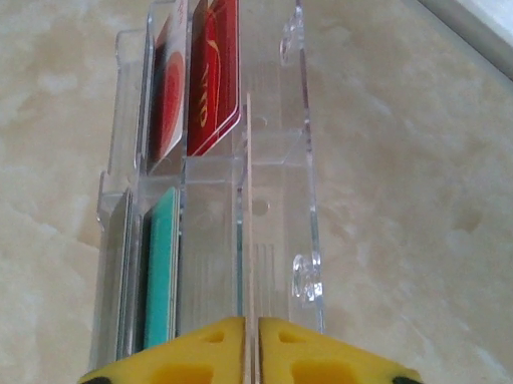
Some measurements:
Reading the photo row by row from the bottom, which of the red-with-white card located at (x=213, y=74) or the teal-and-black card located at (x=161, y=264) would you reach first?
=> The teal-and-black card.
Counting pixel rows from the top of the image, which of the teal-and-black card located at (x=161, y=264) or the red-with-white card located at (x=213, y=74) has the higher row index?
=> The teal-and-black card.
